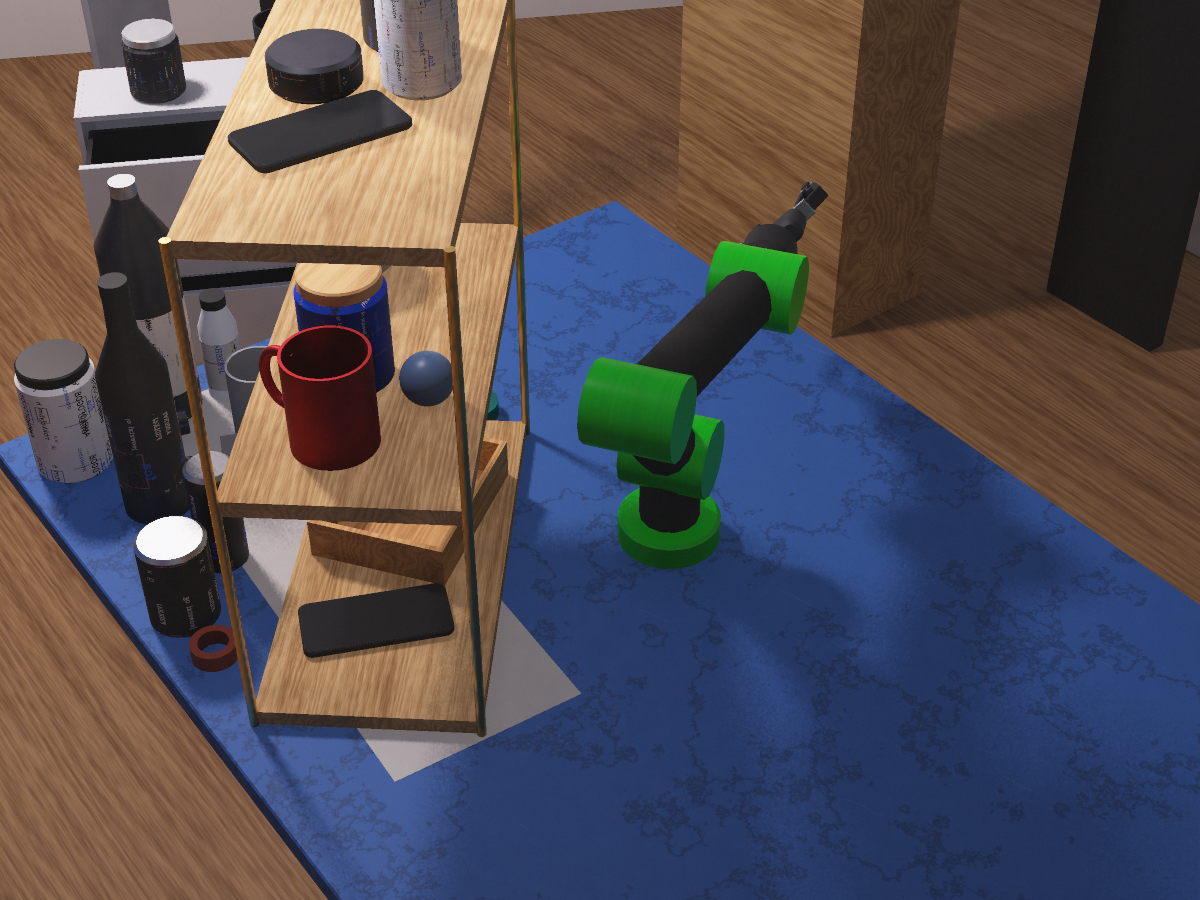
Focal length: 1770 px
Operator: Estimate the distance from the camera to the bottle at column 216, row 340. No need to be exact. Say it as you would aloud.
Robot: Two hundred nine centimetres.
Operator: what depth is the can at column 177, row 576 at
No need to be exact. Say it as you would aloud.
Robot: One hundred seventy-eight centimetres.
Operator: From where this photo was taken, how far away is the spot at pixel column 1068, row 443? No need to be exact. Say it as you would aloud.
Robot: Three hundred twenty-seven centimetres.
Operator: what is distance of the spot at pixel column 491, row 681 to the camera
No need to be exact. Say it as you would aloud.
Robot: One hundred seventy-nine centimetres.
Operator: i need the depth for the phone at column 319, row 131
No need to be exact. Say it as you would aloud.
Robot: One hundred fifty-one centimetres.
